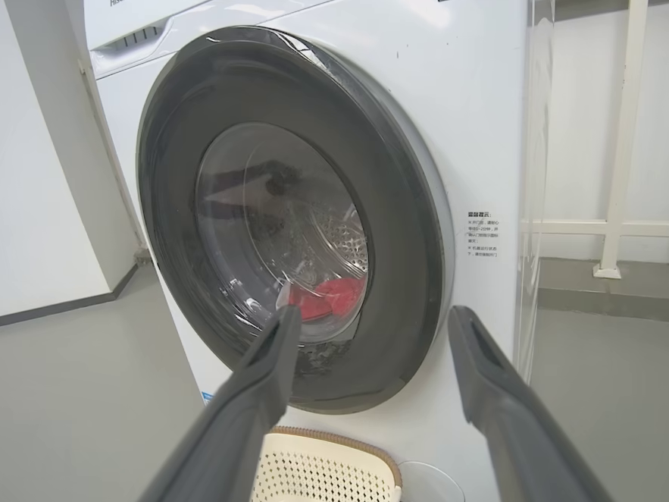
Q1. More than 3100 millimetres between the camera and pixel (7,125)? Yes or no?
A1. No.

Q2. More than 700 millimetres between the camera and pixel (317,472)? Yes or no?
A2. No.

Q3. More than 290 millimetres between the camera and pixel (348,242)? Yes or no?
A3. Yes.

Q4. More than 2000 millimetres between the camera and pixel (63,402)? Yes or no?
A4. No.

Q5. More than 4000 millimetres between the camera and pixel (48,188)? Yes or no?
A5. No.

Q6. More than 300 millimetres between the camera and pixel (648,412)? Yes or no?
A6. Yes.

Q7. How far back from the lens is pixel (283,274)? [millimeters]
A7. Approx. 599 millimetres.

